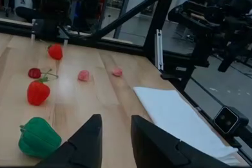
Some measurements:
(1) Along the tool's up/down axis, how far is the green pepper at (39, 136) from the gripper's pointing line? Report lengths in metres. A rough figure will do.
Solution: 0.09 down
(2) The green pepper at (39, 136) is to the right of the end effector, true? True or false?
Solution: false
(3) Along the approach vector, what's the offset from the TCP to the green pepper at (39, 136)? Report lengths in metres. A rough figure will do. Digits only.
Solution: 0.13
